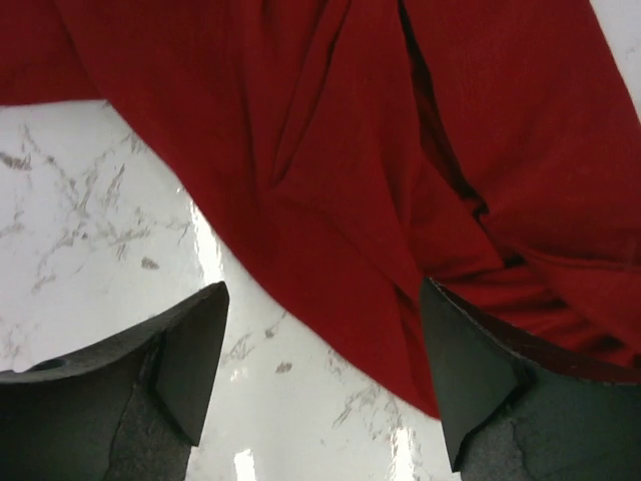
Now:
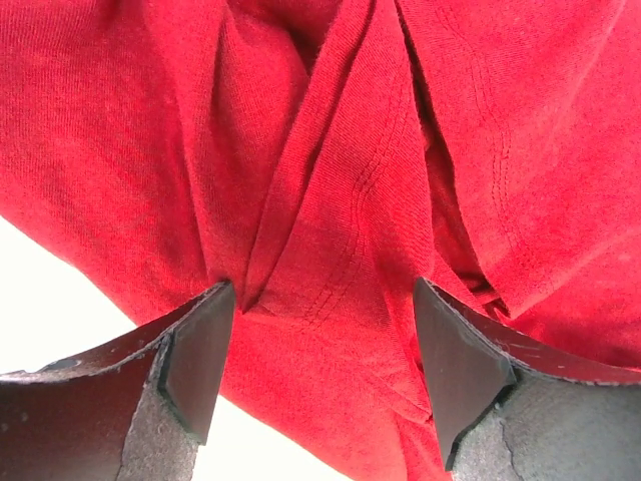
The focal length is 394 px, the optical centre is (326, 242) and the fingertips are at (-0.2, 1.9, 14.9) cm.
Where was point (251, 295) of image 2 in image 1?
[280, 169]
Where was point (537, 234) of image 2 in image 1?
[508, 148]
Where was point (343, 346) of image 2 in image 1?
[349, 218]
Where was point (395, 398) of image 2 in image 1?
[393, 267]
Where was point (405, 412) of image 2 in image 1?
[401, 282]
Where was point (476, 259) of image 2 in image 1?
[460, 167]
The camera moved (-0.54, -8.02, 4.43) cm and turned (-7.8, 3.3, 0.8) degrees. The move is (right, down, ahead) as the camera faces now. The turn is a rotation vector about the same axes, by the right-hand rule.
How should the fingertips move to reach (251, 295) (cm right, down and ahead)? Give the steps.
Match in image 1: (280, 169)
Lens distortion: small
Corrected for the turn = (280, 169) rotated by (7.8, -3.3, -0.8) degrees = (253, 112)
Disparity in y = 112 − 295 = -183 px
Pixels from centre = 112 − 242 = -130 px
Depth = (focal length × move down − pixels from centre × move ahead) / disparity = (394 × (-8.02) − (-130) × 4.43) / (-183) = (-3159.88 − (-575.9)) / (-183) = -2583.98 / (-183) = 14.1 cm
Right of the camera = (x − centre x) × depth / focal length = (251 − 326) × 14.1 / 394 = -2.7 cm
Down from the camera = (y − centre y) × depth / focal length = (295 − 242) × 14.1 / 394 = 1.9 cm
Offset = (right, down, depth) − fingertips = (-2.7, 1.9, 14.1) − (-0.2, 1.9, 14.9) = (-2.5, 0.0, -0.8) cm
Would the fingertips close on that exact spot? maybe
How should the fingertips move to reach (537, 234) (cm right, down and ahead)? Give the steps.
Match in image 1: (508, 148)
Lens distortion: small
Corrected for the turn = (508, 148) rotated by (7.8, -3.3, -0.8) degrees = (487, 90)
Disparity in y = 90 − 234 = -144 px
Pixels from centre = 90 − 242 = -152 px
Depth = (focal length × move down − pixels from centre × move ahead) / disparity = (394 × (-8.02) − (-152) × 4.43) / (-144) = (-3159.88 − (-673.36)) / (-144) = -2486.52 / (-144) = 17.3 cm
Right of the camera = (x − centre x) × depth / focal length = (537 − 326) × 17.3 / 394 = 9.3 cm
Down from the camera = (y − centre y) × depth / focal length = (234 − 242) × 17.3 / 394 = -0.4 cm
Offset = (right, down, depth) − fingertips = (9.3, -0.4, 17.3) − (-0.2, 1.9, 14.9) = (9.5, -2.3, 2.4) cm
Would the fingertips close on that exact spot? no
